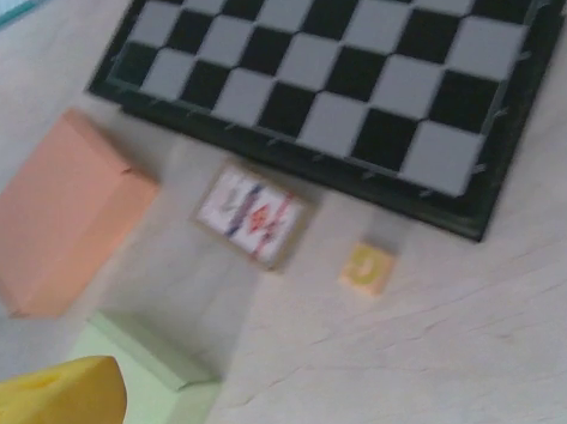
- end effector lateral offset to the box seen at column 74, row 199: left by 23 cm
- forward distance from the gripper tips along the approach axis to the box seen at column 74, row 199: 28 cm
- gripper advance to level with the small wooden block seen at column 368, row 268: 20 cm
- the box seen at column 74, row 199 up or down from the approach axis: down
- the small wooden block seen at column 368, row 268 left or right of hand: right
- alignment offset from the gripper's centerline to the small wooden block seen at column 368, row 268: right by 1 cm; down by 11 cm
